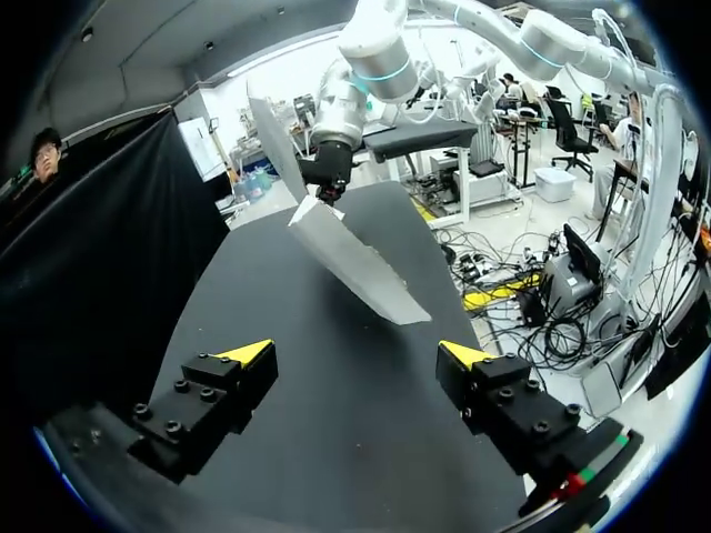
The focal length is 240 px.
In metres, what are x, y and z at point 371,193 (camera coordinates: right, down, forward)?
(0.045, -0.209, 0.713)

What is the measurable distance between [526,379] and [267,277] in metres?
0.544

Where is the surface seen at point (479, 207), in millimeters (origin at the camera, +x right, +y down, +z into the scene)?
(1058, -464, 1805)

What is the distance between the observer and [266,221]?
789 mm

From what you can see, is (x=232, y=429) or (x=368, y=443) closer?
(x=232, y=429)

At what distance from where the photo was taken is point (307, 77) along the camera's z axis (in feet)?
11.415

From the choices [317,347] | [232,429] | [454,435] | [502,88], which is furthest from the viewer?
[502,88]

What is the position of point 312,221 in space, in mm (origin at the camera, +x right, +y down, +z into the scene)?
(-30, -27, 157)

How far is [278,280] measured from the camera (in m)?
0.510

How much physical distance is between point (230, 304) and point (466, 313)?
0.494 metres

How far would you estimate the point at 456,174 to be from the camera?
1.721 meters

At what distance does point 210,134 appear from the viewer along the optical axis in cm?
342.0

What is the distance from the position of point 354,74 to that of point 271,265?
47.3cm

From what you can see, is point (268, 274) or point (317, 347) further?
point (268, 274)

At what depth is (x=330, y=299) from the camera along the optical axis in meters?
0.424

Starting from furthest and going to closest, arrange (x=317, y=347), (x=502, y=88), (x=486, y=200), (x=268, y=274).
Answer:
(x=486, y=200), (x=502, y=88), (x=268, y=274), (x=317, y=347)

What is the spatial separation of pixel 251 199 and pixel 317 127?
3.663 meters

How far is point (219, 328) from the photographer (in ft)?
1.447

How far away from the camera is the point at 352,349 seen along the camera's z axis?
334 mm

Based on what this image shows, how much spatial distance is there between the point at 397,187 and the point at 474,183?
4.035ft

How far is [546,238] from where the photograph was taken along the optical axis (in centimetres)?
133.1

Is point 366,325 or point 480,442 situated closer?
point 480,442

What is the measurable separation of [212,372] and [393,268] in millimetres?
398
